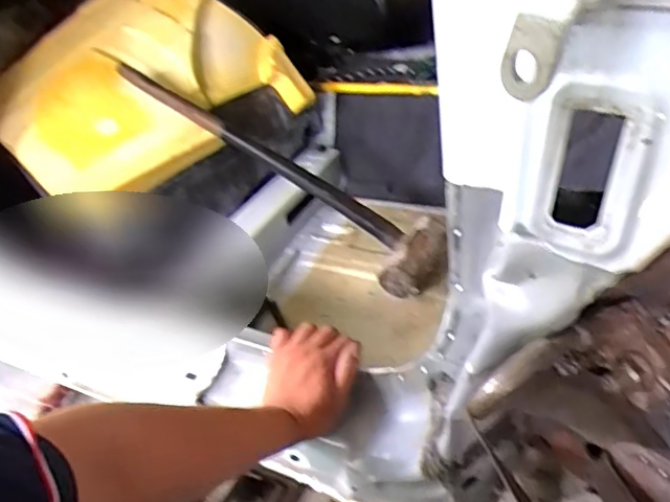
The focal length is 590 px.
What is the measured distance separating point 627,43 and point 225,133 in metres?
0.805

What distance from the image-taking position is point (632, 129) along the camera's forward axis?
304mm

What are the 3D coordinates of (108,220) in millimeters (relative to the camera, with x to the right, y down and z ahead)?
(-403, -55, 1071)

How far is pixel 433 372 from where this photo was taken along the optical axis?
0.598 m

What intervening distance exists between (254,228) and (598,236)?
2.846 feet

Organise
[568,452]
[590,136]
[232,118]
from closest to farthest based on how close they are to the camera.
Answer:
1. [590,136]
2. [568,452]
3. [232,118]

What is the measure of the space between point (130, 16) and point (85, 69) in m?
0.196

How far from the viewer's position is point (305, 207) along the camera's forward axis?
1.117 m

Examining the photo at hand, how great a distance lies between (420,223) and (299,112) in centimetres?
36.0

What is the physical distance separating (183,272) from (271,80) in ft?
1.328

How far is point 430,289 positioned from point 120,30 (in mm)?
791

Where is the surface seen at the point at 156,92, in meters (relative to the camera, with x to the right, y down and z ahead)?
(-0.307, -0.273, 1.034)

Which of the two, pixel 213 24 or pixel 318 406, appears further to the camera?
pixel 213 24

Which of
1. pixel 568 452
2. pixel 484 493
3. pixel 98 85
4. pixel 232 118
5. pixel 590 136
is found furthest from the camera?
pixel 232 118

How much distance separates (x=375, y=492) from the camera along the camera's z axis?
0.646 m

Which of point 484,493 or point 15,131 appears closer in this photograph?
point 484,493

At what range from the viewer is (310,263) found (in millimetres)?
1101

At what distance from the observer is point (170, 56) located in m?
1.136

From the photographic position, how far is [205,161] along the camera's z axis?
3.479ft

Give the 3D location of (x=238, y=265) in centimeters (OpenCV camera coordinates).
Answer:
(-17.9, 2.6, 110.9)

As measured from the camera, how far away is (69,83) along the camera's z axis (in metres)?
1.070

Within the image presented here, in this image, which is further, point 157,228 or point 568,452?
point 157,228

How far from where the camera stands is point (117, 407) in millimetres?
486
